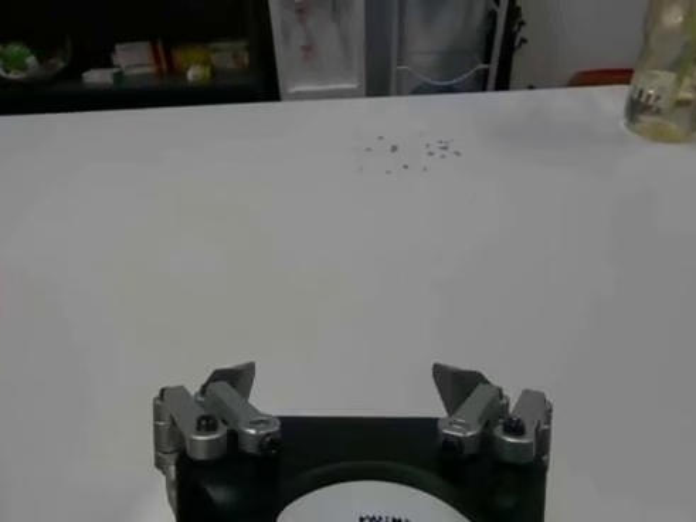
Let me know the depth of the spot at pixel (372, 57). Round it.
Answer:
182 cm
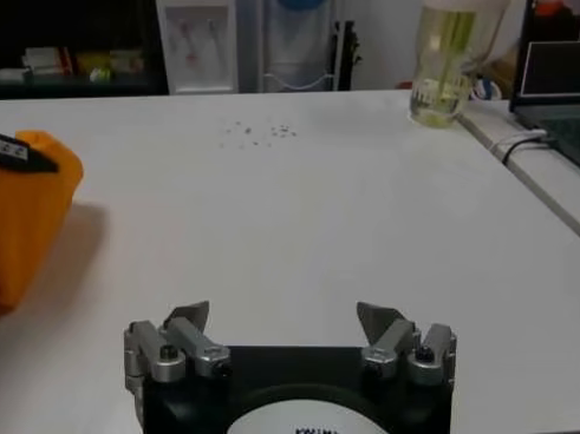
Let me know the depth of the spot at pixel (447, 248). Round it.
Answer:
40 cm
